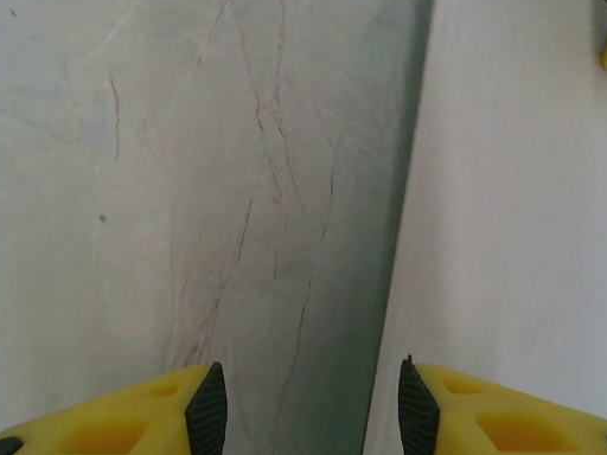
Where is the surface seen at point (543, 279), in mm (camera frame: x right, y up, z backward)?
(76, -16, -146)

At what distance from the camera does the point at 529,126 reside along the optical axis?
13.6 cm

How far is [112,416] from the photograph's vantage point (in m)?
0.071

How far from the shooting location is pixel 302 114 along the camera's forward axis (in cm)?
12.4

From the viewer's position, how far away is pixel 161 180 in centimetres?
10.8

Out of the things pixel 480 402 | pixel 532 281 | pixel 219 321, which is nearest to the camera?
pixel 480 402

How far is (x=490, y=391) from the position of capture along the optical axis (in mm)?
76

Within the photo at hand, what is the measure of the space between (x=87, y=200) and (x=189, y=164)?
0.079 feet

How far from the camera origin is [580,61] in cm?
14.3

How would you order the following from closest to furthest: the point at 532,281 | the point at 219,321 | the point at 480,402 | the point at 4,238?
1. the point at 480,402
2. the point at 4,238
3. the point at 219,321
4. the point at 532,281

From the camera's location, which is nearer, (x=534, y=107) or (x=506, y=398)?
(x=506, y=398)

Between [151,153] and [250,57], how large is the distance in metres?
0.035

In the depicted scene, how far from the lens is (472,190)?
0.132 meters

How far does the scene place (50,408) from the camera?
0.330 feet

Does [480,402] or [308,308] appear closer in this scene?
[480,402]

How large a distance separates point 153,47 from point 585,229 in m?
0.142

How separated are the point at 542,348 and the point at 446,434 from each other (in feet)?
0.332

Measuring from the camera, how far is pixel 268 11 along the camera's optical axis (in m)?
0.117

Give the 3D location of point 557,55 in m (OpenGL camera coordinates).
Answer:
(0.077, 0.053, -0.139)

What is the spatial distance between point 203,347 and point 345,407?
0.165 feet

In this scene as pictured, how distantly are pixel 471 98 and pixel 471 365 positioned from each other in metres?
0.077

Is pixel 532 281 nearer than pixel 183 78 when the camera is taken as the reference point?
No

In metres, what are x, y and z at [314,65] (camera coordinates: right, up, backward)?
(0.003, 0.044, -0.125)
